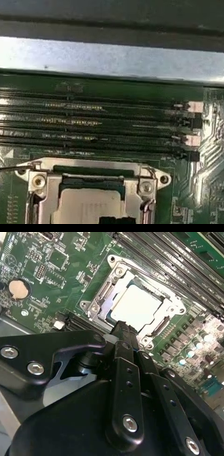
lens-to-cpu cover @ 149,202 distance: 21.7 centimetres
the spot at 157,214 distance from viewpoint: 22.3 centimetres
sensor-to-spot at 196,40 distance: 6.9 centimetres
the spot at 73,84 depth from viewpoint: 21.4 centimetres
